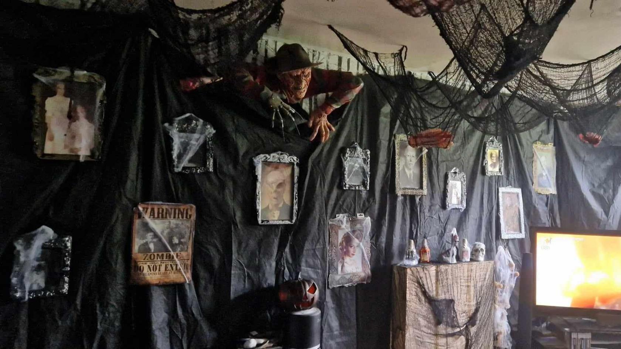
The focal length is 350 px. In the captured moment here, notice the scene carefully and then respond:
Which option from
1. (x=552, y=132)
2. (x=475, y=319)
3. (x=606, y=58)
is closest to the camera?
(x=606, y=58)

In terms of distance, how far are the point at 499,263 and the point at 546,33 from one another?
1811mm

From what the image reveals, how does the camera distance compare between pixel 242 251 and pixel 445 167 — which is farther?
pixel 445 167

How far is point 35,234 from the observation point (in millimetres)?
1259

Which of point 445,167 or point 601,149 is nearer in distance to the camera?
point 445,167

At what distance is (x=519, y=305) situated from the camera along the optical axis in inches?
88.2

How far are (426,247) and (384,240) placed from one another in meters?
0.26

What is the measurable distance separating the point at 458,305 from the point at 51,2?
7.93 feet

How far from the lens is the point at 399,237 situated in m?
2.06

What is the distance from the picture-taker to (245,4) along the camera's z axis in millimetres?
1068

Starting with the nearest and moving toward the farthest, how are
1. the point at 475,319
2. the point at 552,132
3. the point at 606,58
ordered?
the point at 606,58
the point at 475,319
the point at 552,132

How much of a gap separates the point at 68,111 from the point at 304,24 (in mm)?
1039

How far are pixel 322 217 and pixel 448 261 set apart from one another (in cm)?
85

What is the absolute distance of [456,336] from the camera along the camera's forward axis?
202 centimetres

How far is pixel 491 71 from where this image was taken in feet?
3.70

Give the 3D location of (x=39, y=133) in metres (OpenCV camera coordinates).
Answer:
(-0.98, -0.15, 1.27)

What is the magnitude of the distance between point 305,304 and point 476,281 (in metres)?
1.15

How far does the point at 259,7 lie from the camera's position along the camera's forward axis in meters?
1.08

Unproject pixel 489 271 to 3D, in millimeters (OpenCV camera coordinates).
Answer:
(1110, 603, 2176)

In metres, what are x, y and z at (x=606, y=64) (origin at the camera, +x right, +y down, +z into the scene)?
(1.33, -0.49, 1.58)

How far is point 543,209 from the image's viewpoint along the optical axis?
259 cm

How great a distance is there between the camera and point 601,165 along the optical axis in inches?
105

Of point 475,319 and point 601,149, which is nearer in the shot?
point 475,319
